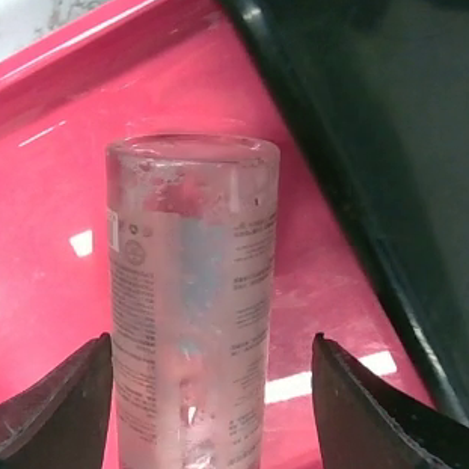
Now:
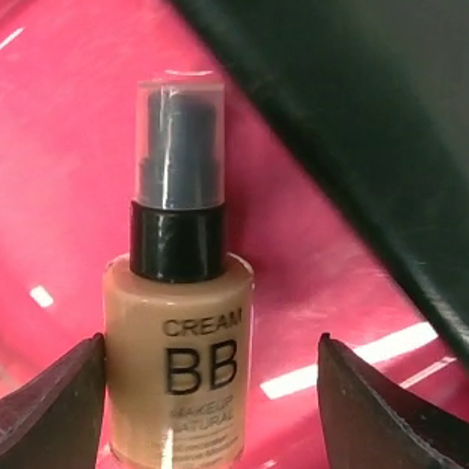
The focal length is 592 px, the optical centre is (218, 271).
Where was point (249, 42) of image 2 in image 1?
[354, 173]
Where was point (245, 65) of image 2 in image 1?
[347, 191]
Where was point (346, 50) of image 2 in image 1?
[429, 190]
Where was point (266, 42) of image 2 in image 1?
[367, 175]
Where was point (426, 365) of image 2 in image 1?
hidden
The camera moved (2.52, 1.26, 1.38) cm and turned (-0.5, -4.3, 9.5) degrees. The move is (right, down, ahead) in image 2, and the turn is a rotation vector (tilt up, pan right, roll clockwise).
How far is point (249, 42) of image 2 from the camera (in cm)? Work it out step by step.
In image 1: (354, 173)
Lens distortion: small
Without the rotation = (354, 173) rotated by (0.5, 4.3, -9.5) degrees = (383, 140)
Shift in x = 383 - 249 = 134 px
Pixels from centre = 383 - 218 = 165 px
Depth = (focal length · move right - pixels from centre · move ahead) / shift = (592 · 2.52 - 165 · 1.38) / 134 = (1491.84 - 227.7) / 134 = 1264.14 / 134 = 9.4 cm
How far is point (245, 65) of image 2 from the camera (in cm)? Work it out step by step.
In image 1: (347, 191)
Lens distortion: small
Without the rotation = (347, 191) rotated by (0.5, 4.3, -9.5) degrees = (379, 160)
Shift in x = 379 - 245 = 134 px
Pixels from centre = 379 - 218 = 161 px
Depth = (focal length · move right - pixels from centre · move ahead) / shift = (592 · 2.52 - 161 · 1.38) / 134 = (1491.84 - 222.18) / 134 = 1269.66 / 134 = 9.5 cm
